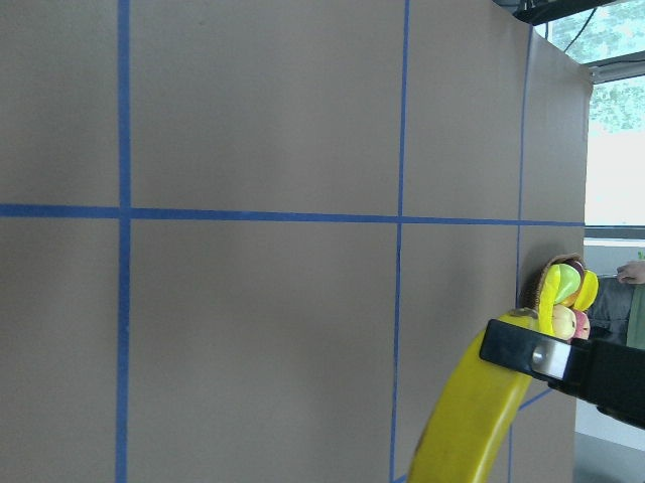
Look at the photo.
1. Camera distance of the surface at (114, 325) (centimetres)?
about 40.7 cm
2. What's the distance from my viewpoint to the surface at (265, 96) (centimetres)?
about 50.9 cm
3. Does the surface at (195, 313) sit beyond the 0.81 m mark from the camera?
no
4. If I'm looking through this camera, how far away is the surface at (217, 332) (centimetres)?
about 47.8 cm
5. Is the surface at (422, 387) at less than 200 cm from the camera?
yes
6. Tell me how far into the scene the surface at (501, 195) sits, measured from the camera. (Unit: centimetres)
about 90.2 cm
